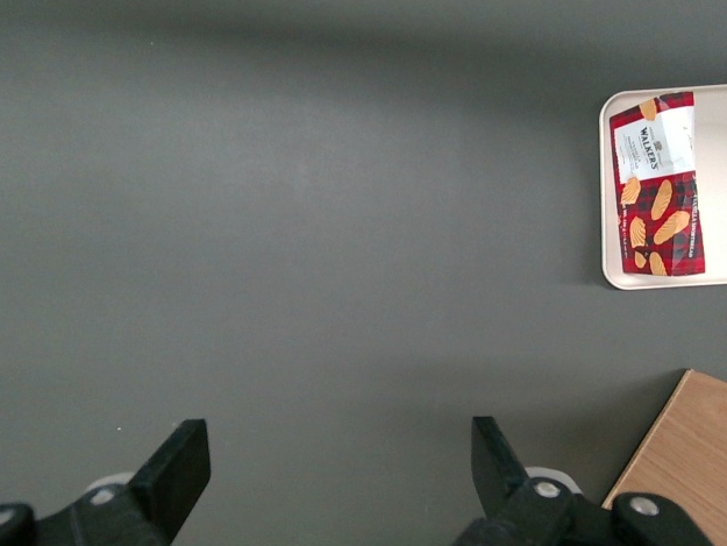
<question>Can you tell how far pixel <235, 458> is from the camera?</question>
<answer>66.0 cm</answer>
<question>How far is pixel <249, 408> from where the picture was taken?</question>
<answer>65.3 cm</answer>
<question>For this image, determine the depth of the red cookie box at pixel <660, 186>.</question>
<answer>54.0 cm</answer>
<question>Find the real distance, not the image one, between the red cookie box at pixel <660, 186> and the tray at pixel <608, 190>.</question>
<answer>7.5 cm</answer>
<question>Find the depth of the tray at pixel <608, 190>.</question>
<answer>61.1 cm</answer>
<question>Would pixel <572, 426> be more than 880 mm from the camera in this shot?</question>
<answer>no</answer>
